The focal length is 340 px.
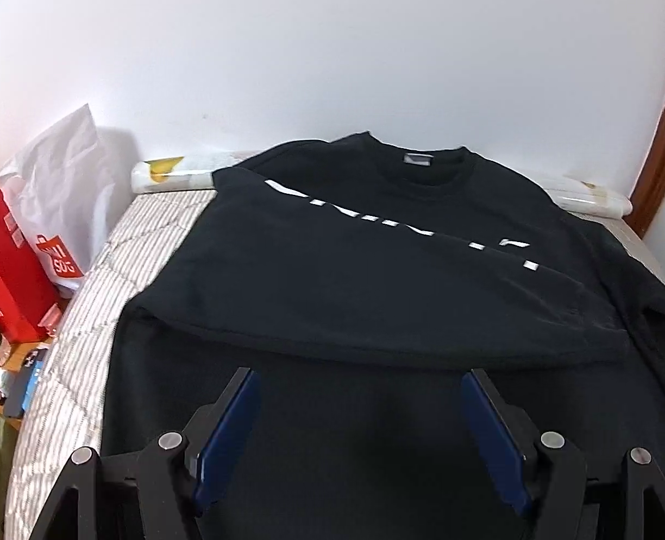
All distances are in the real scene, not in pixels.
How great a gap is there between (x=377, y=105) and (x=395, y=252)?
243mm

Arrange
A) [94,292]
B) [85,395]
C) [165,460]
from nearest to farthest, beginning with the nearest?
[165,460]
[85,395]
[94,292]

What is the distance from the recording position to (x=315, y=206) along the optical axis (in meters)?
0.396

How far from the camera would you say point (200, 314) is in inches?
10.77

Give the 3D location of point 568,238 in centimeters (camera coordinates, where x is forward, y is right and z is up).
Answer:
(38.6, 33.1, 4.9)

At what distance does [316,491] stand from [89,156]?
52.7 centimetres

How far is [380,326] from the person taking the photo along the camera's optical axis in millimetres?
278

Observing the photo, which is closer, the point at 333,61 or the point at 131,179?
the point at 333,61

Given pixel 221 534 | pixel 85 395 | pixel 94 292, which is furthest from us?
pixel 94 292

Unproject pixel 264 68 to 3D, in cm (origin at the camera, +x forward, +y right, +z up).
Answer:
(40.3, -10.0, 28.4)

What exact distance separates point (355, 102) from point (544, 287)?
0.354 meters

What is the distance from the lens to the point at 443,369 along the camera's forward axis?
0.248m

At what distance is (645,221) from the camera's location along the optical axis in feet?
1.623

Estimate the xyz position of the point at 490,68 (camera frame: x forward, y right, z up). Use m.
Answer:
(0.392, 0.227, 0.307)

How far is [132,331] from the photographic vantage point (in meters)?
0.262

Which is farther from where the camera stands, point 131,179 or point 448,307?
point 131,179

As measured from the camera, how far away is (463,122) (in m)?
0.454

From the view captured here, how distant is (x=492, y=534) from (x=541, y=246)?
354 mm

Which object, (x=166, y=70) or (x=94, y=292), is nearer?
(x=94, y=292)

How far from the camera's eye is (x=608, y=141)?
0.442m

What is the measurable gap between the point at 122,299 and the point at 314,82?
372mm

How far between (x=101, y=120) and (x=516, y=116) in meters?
0.683

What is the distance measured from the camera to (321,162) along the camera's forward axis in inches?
16.95
